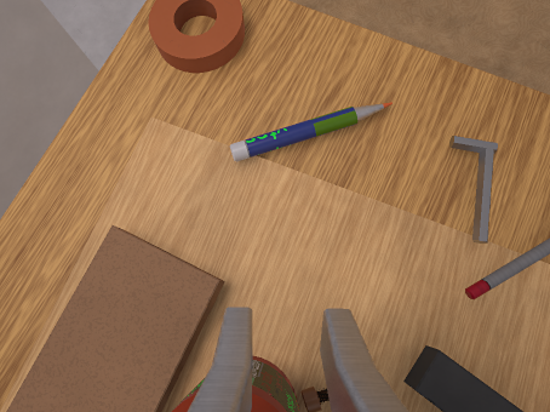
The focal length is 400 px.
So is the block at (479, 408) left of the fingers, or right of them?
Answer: right
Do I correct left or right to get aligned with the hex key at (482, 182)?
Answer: right
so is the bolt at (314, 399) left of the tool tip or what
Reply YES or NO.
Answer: NO
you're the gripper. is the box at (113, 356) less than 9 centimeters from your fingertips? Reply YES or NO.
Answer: NO
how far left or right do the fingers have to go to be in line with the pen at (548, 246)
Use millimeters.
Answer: right by 163 millimeters
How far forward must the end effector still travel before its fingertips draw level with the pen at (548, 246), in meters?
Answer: 0.113 meters
